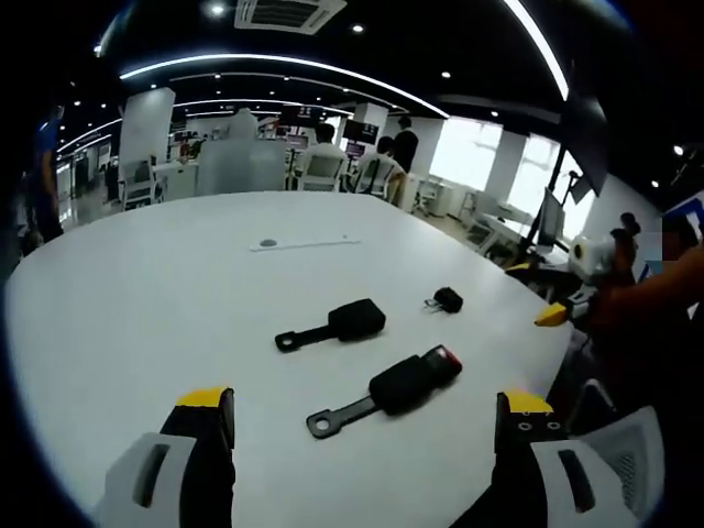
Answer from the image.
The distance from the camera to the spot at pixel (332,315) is 0.32 m.
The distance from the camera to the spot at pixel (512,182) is 3.69 m.
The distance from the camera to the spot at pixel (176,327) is 0.25 m.
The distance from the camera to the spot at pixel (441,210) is 4.47 m.
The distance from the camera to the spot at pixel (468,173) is 4.47 m.
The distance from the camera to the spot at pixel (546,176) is 3.11 m.
